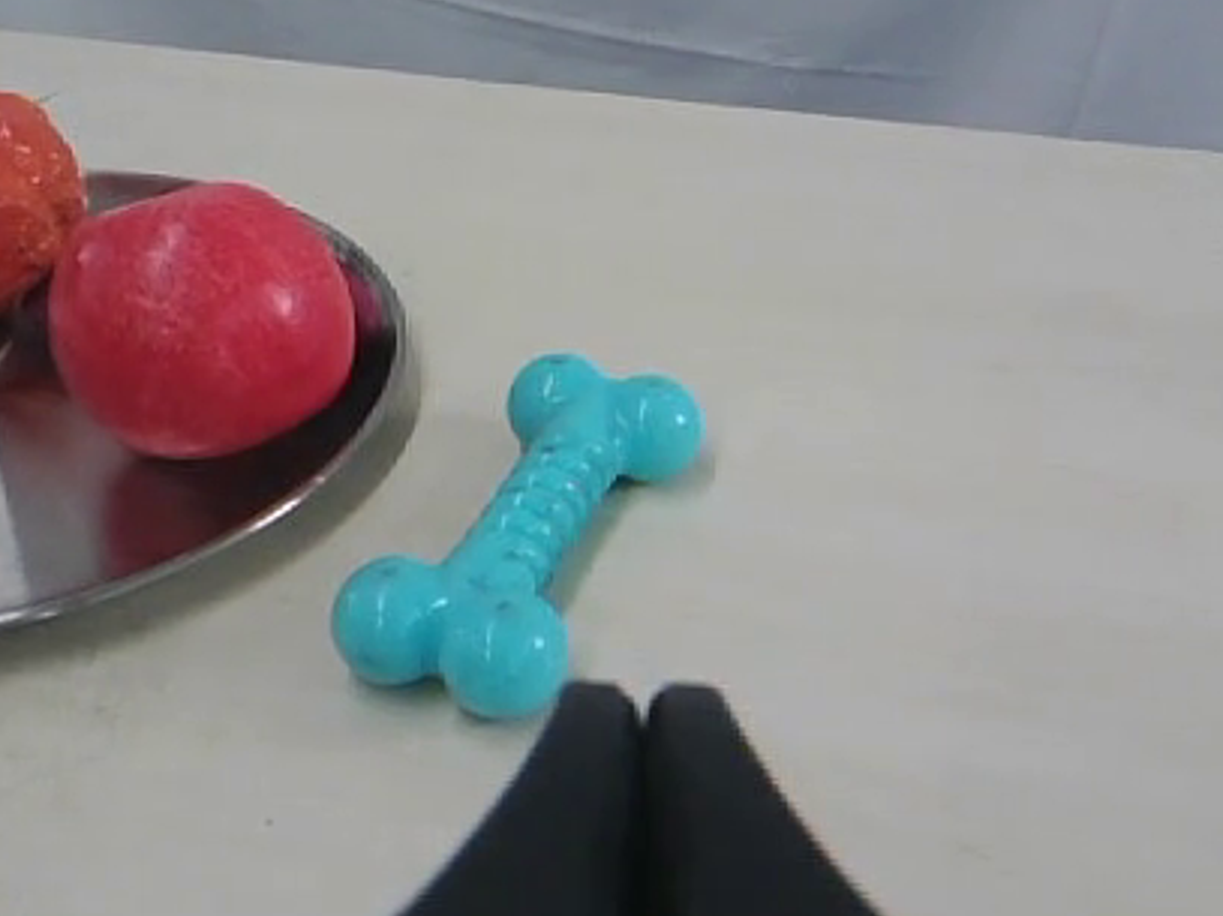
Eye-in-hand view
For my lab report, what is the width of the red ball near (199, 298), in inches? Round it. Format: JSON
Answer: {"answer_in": 3}
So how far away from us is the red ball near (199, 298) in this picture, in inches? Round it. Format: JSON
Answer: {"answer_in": 16}
